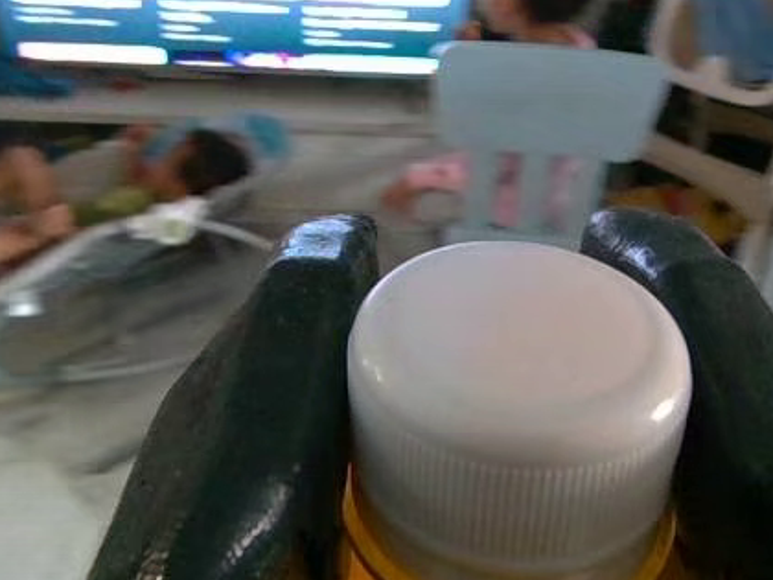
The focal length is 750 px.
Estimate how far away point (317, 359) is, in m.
0.066
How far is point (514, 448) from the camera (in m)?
0.057
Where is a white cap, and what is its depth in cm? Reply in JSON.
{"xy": [516, 402], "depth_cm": 5.9}
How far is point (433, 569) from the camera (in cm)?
6.2
